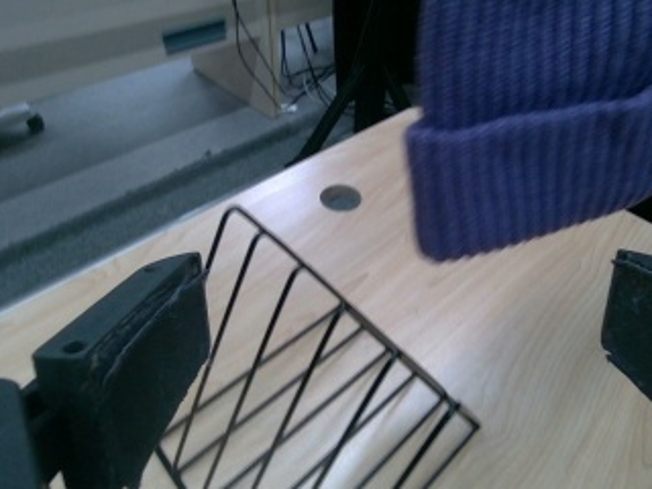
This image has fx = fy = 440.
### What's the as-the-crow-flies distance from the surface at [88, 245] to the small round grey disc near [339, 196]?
The Euclidean distance from the surface at [88, 245] to the small round grey disc near [339, 196] measures 0.977 m.

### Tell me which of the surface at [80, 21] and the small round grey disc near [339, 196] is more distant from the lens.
When the surface at [80, 21] and the small round grey disc near [339, 196] are compared by camera distance, the farther is the surface at [80, 21].

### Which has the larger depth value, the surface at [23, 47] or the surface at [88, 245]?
Of the pair the surface at [23, 47] and the surface at [88, 245], the one farther out is the surface at [88, 245].

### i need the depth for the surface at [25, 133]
The distance between the camera and the surface at [25, 133] comes out to 1.592 m.

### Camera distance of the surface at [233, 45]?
The surface at [233, 45] sits 1.665 m from the camera.

